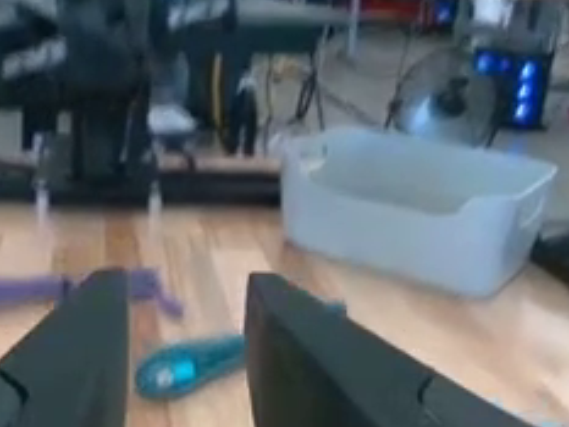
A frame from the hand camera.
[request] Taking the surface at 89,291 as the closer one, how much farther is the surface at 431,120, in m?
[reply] That's about 4.277 metres.
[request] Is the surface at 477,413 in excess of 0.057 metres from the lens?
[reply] yes
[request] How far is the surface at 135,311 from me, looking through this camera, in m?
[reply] Its depth is about 0.552 metres.
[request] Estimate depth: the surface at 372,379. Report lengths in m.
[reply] Depth: 0.078 metres.
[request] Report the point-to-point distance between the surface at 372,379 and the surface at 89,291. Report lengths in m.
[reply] That's roughly 0.037 metres.
